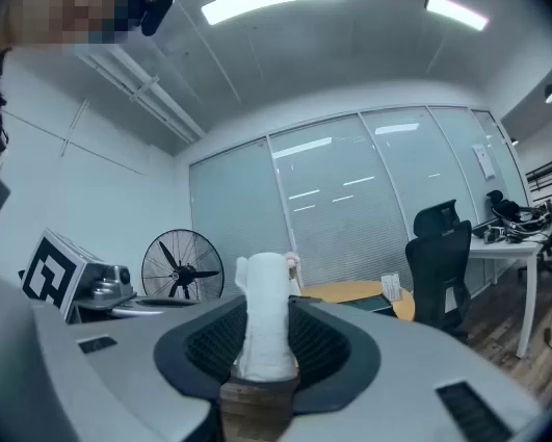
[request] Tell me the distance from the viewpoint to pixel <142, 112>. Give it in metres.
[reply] about 1.525m
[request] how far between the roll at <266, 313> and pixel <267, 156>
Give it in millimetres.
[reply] about 1797mm
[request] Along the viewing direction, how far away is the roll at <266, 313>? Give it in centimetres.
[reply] about 10.0cm
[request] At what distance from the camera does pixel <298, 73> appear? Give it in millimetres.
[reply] about 1819mm
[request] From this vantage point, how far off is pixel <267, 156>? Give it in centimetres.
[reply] about 170.7cm
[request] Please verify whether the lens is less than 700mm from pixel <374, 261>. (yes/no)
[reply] no
